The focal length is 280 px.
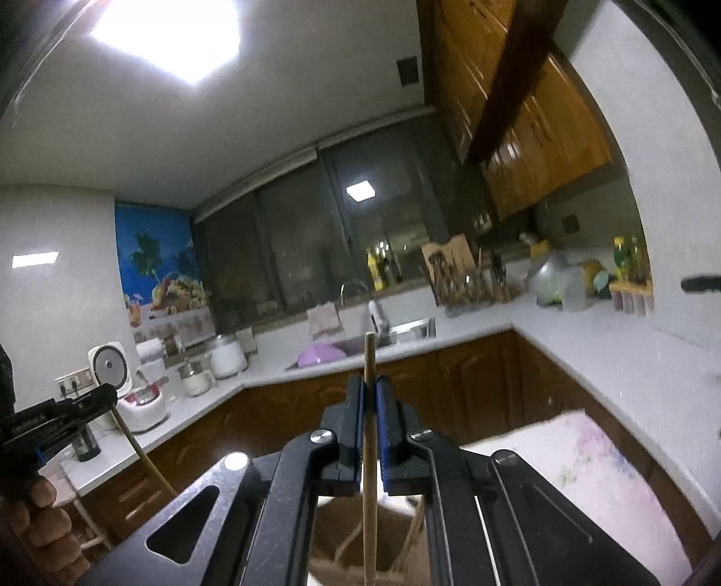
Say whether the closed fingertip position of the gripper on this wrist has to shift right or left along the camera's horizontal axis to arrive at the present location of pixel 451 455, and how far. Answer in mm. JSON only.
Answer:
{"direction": "right", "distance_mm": 23}

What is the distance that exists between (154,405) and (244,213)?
1709mm

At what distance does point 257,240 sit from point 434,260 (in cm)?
143.8

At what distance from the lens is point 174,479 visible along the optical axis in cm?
78.8

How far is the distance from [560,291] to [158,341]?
88.09 inches

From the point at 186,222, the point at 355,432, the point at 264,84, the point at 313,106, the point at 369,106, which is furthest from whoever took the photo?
the point at 186,222

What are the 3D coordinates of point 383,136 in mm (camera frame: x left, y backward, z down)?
(-129, -1759, -1271)

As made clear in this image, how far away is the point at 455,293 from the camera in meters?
1.471

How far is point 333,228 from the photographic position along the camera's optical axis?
6.365ft

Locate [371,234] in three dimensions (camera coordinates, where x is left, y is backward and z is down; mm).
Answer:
(-38, -1877, -516)

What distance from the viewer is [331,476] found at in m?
0.066

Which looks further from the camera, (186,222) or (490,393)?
(186,222)

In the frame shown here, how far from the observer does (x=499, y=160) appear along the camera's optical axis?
121.0 cm

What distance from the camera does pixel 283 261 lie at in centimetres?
206.4

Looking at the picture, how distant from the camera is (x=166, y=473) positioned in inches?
30.10

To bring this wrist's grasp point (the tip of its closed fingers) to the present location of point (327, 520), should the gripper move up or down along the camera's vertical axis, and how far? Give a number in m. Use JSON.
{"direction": "down", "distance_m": 0.212}

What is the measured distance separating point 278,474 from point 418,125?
217.2 cm

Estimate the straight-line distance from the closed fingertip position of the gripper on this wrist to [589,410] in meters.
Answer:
0.610

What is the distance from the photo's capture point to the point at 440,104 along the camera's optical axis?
4.599 feet

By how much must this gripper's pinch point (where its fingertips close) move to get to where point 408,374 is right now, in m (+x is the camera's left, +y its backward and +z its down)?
(-0.188, -1.083, 0.257)

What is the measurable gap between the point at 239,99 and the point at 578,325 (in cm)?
190.5

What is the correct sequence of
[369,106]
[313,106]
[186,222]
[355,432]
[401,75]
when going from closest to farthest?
1. [355,432]
2. [401,75]
3. [313,106]
4. [369,106]
5. [186,222]

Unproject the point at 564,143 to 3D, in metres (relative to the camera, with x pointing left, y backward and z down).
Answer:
(-0.624, -0.586, -0.523)

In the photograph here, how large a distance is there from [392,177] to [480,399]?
1523 mm

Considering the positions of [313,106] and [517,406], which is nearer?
[517,406]

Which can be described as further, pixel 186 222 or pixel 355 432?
pixel 186 222

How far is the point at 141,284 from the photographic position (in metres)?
1.502
